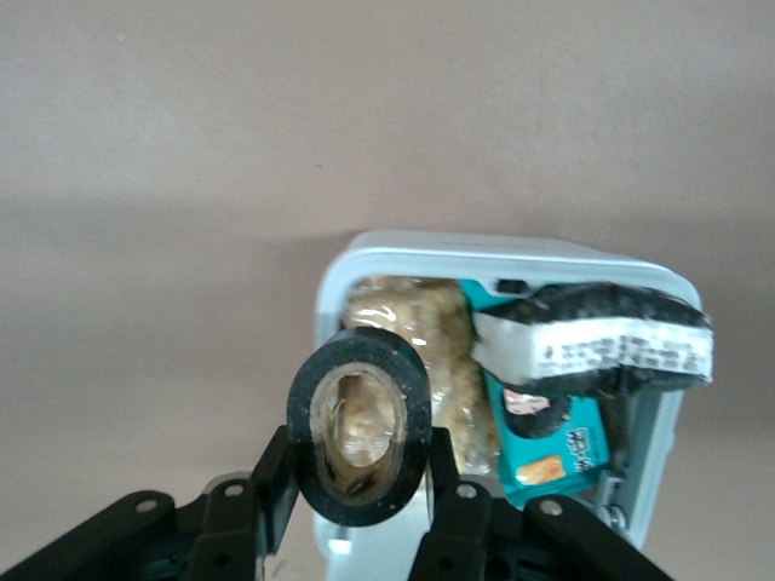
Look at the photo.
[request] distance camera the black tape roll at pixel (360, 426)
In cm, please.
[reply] 17.8 centimeters
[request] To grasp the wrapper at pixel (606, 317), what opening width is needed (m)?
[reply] 0.043 meters
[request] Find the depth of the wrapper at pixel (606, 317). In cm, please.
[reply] 17.5 centimeters
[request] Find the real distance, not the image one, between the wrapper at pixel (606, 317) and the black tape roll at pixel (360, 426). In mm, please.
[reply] 101 millimeters
